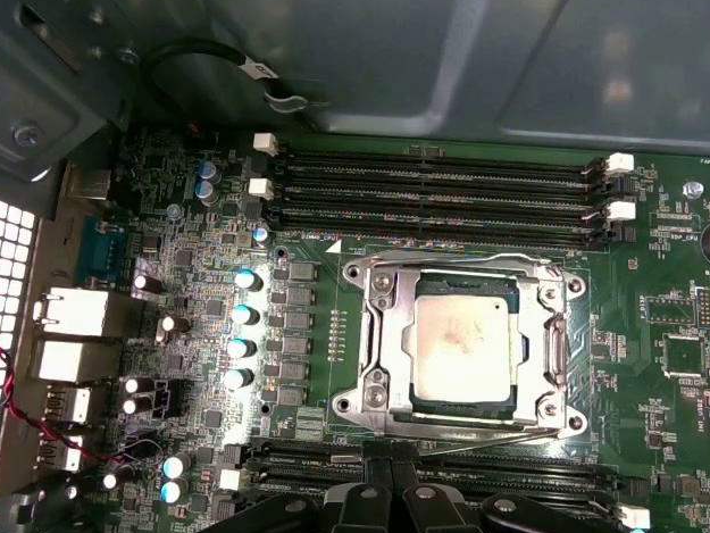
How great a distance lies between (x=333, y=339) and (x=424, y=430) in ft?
0.17

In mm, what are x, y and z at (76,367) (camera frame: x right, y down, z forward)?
(-102, 37, 163)

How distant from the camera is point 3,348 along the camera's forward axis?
0.502ft

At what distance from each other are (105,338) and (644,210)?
0.759 feet

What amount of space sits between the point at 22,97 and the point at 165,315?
96 millimetres

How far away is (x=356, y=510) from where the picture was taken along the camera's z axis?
0.308 feet

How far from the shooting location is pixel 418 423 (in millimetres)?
181

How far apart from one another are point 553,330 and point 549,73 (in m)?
0.10

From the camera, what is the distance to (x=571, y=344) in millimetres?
186

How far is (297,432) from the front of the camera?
18.4cm

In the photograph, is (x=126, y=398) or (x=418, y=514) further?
(x=126, y=398)

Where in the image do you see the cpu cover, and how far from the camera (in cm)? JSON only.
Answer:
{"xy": [553, 347], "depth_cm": 18.0}

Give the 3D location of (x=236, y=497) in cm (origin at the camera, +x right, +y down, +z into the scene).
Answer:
(-4.5, 8.8, 17.0)

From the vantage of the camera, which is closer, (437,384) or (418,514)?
(418,514)

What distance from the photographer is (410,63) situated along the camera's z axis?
6.30 inches

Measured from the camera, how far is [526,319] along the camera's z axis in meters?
0.18

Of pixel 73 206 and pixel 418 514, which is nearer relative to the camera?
pixel 418 514

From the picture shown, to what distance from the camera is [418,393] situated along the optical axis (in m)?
0.18
